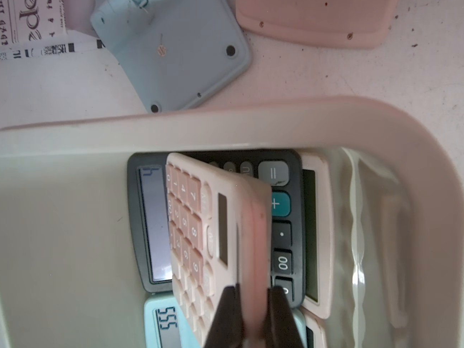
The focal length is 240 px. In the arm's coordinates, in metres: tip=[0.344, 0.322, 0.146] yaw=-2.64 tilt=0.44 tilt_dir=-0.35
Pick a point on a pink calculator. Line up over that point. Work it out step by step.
Pink calculator: at (220, 224)
Going straight down, the gripper lands at: (259, 300)
Error right in the image: about -0.021 m
Error up in the image: about 0.025 m
Image right, in the arm's axes = (cos(yaw), sin(yaw)) = (cos(-2.64), sin(-2.64)) = (-0.877, -0.481)
Image up, in the arm's axes = (-sin(yaw), cos(yaw)) = (0.481, -0.877)
Move = error right * image right + error up * image up = -0.021 * (-0.877, -0.481) + 0.025 * (0.481, -0.877) = (0.030, -0.012) m
Goal = tip + move = (0.344, 0.322) + (0.030, -0.012) = (0.374, 0.310) m
Distance to move = sqrt(0.030^2 + (-0.012)^2) = 0.032 m
Already lined up (within 0.02 m)? 0.032 >= 0.02, so no
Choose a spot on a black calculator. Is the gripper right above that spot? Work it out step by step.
Black calculator: at (282, 231)
Going straight down, the gripper lands at: (259, 300)
Error right in the image: about -0.009 m (measured parallel to the ground, though from here the point appears right of the landing spot)
Error up in the image: about -0.008 m (measured parallel to the ground, though from here the point appears above the landing spot)
Image right, in the arm's axes = (cos(yaw), sin(yaw)) = (cos(-2.64), sin(-2.64)) = (-0.877, -0.481)
Image up, in the arm's axes = (-sin(yaw), cos(yaw)) = (0.481, -0.877)
Move = error right * image right + error up * image up = -0.009 * (-0.877, -0.481) + (-0.008) * (0.481, -0.877) = (0.004, 0.011) m
Goal = tip + move = (0.344, 0.322) + (0.004, 0.011) = (0.348, 0.333) m
Distance to move = sqrt(0.004^2 + 0.011^2) = 0.012 m
Lined up (within 0.02 m)? 0.012 < 0.02, so yes
